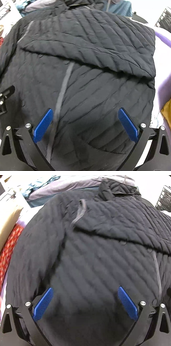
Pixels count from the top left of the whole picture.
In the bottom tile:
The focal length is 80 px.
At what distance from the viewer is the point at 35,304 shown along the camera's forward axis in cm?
6.8

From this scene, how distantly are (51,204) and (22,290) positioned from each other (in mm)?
263

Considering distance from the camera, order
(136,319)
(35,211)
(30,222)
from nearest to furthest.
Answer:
(136,319)
(30,222)
(35,211)

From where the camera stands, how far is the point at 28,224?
20.0 centimetres

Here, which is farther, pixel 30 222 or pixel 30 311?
pixel 30 222

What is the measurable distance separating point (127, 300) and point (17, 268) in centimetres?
23.8

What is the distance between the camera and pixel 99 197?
0.769 feet

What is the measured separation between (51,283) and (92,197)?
0.319 m

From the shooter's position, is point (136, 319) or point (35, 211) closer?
point (136, 319)

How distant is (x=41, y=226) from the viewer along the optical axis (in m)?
0.176

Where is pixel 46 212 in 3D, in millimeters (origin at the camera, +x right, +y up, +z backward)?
(-119, 146, -189)

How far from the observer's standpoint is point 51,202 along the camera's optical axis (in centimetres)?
19.7

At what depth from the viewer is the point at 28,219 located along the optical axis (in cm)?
33.8

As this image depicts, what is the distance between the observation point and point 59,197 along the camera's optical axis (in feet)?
0.678

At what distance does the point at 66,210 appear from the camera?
0.730 ft

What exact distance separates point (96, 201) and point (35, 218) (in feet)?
0.730

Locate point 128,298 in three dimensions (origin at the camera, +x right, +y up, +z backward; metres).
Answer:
(0.052, -0.045, -0.078)

